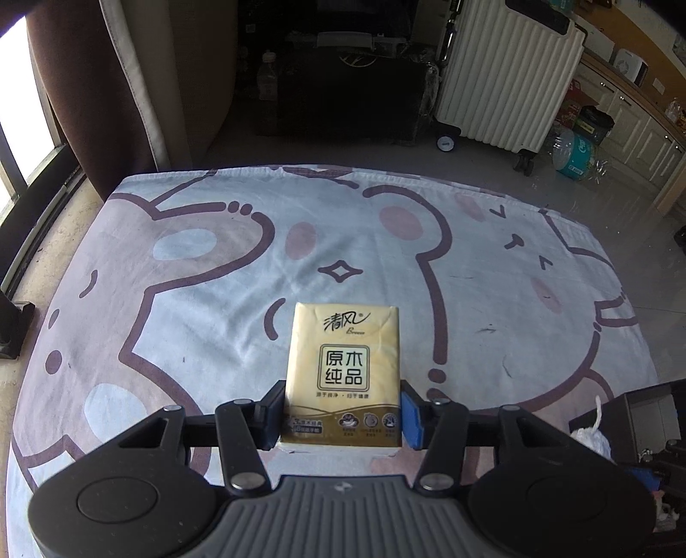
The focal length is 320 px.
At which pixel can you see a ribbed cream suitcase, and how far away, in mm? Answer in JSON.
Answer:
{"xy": [506, 73], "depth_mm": 559}

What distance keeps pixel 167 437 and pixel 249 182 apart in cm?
31.0

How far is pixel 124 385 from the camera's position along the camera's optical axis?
19.9 cm

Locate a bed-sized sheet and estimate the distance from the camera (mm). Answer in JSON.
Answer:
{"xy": [206, 301], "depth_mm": 245}

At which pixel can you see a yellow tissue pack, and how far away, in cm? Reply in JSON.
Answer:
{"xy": [345, 369], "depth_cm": 13.6}

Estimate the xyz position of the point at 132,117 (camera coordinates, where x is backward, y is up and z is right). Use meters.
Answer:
(-0.268, 0.234, -0.249)

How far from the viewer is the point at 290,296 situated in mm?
254

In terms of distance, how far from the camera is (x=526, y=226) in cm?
34.7

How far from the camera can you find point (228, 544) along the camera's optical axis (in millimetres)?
41

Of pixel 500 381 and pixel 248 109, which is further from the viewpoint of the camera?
pixel 248 109

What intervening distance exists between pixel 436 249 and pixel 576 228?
268 mm

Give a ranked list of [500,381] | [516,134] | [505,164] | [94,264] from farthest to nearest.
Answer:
[505,164] > [516,134] > [94,264] > [500,381]

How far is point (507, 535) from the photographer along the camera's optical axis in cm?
4.1

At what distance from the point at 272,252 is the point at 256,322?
72 millimetres

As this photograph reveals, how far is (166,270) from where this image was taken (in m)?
0.258

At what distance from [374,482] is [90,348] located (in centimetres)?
26.6

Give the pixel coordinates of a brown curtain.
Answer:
[86, 86]

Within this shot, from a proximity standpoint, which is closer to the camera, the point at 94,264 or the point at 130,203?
the point at 94,264

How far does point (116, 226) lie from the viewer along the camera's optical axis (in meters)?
0.284

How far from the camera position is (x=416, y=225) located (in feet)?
1.041

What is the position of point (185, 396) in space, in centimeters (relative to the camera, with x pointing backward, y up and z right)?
(-20.2, -5.8, -11.0)
